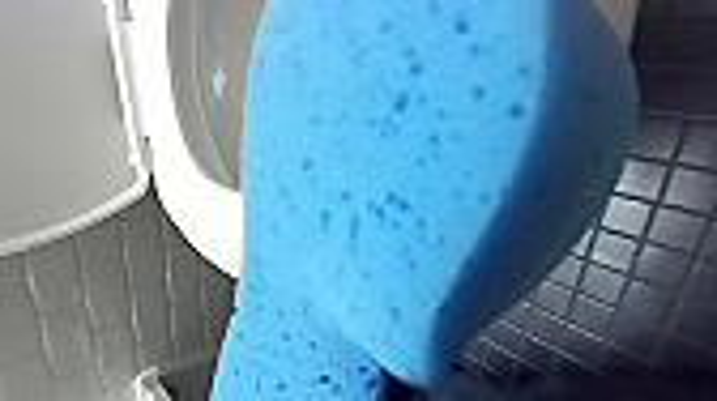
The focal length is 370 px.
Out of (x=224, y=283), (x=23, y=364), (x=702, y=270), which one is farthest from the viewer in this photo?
(x=224, y=283)

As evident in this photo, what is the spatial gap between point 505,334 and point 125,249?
76.7cm

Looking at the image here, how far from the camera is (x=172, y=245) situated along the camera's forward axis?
2.823 feet

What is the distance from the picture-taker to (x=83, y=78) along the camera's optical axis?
506mm

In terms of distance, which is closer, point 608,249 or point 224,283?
point 608,249

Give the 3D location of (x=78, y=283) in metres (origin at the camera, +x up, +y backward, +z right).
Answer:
(-0.161, -0.744, -0.541)

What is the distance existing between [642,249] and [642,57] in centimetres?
23.5

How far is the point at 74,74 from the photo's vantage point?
0.500 m

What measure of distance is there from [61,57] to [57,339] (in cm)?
57.4

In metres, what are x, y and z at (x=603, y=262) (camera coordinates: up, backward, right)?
(-0.080, -0.507, 0.350)

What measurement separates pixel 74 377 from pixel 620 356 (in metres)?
1.017

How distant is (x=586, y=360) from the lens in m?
0.546

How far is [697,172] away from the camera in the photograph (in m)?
0.422

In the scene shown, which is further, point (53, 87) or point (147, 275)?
point (147, 275)

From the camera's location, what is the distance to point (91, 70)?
510mm

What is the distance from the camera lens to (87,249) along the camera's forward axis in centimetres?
73.8

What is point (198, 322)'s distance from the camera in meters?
0.971

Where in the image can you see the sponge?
(428, 202)
